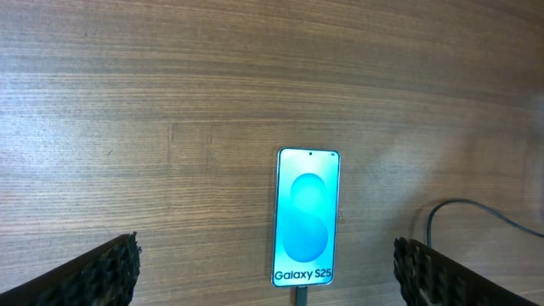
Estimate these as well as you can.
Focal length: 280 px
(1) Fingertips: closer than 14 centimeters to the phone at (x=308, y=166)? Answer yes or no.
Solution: No
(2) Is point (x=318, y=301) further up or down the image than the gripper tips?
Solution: Down
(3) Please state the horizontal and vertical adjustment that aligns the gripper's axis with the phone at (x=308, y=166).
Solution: Right 3.9 centimeters, then down 6.9 centimeters
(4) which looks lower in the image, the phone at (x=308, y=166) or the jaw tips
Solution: The jaw tips
